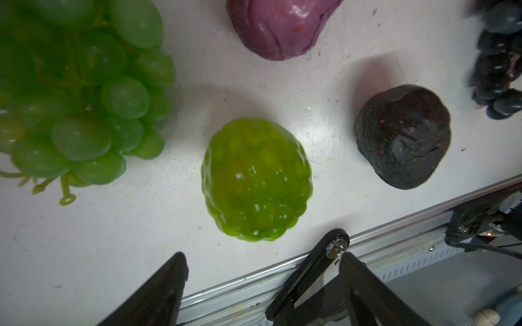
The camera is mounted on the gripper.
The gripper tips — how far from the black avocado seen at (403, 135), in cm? 11.8 cm from the fingertips.
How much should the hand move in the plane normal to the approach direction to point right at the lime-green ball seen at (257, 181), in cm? The sideways and vertical offset from the gripper's axis to the lime-green ball seen at (257, 181) is 0.2 cm left and 3.6 cm up.
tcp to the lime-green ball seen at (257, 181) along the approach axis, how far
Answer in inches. 0.7 in ahead.
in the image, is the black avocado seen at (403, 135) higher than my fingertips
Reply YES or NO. YES.
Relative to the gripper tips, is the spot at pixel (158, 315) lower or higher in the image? The spot at pixel (158, 315) is lower in the image.
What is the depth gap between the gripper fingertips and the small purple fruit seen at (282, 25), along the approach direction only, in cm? The small purple fruit seen at (282, 25) is 3.6 cm ahead.
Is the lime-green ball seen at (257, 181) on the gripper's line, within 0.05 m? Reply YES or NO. YES.
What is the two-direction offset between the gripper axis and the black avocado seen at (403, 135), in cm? To line the gripper up with the black avocado seen at (403, 135) in its own frame, it should move 9.4 cm right and 4.8 cm up.
